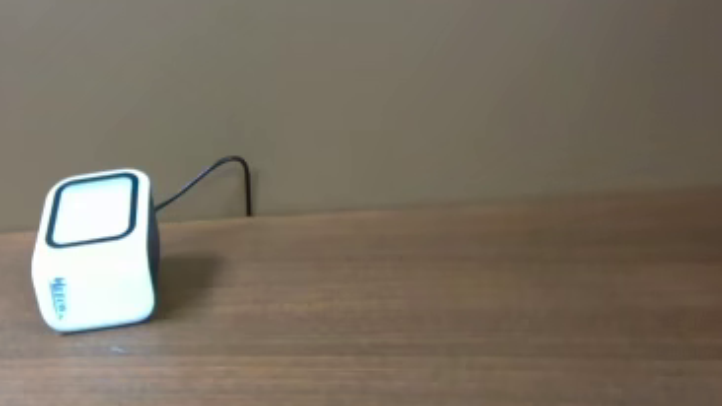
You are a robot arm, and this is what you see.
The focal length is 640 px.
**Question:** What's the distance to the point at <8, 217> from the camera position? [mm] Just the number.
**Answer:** 649

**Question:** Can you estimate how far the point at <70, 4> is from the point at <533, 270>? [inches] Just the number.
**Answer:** 17.9

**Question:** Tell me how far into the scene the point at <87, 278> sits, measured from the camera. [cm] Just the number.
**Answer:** 44.7

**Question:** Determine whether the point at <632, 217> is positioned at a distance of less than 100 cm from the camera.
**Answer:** yes

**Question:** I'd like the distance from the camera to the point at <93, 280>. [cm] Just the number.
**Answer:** 44.8

